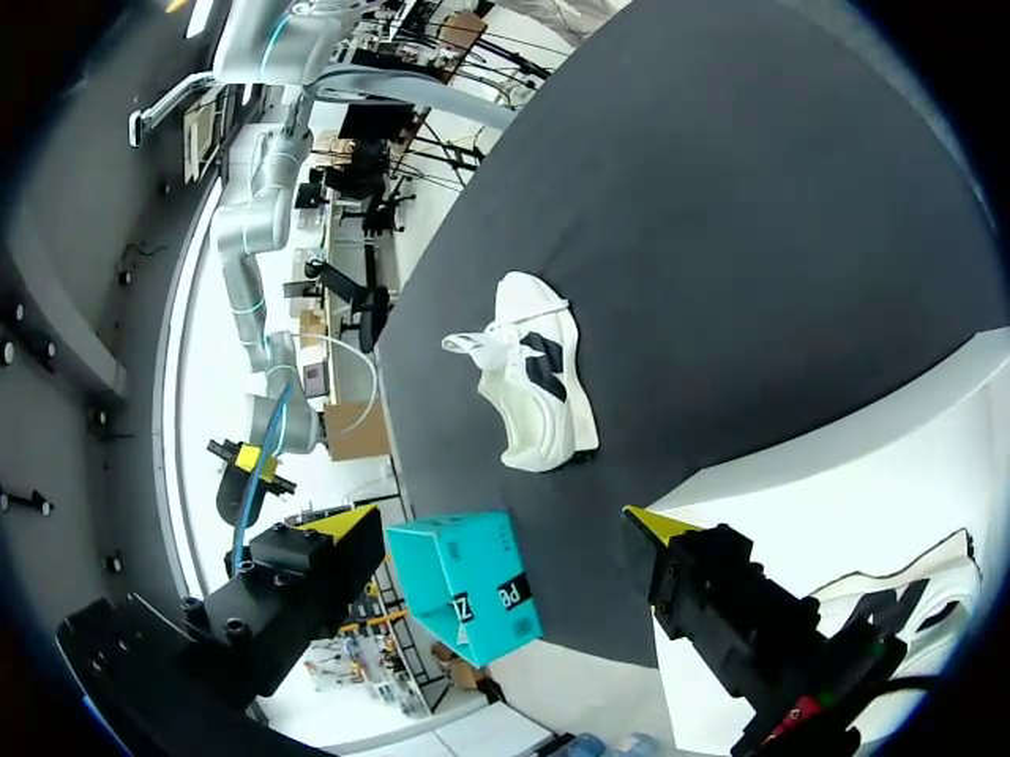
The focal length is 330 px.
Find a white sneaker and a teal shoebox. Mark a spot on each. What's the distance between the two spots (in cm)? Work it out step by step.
White sneaker: at (524, 354), depth ≈ 42.0 cm
Teal shoebox: at (458, 563), depth ≈ 51.7 cm
Gap across the image ≈ 36.3 cm
Depth gap = 51.7 - 42.0 = 9.7 cm
Total distance = √(gap across the image² + depth gap²) = √(36.3² + 9.7²) = 37.6 cm
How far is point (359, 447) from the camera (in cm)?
247.1
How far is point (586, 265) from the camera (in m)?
0.421
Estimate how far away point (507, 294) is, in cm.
47.3
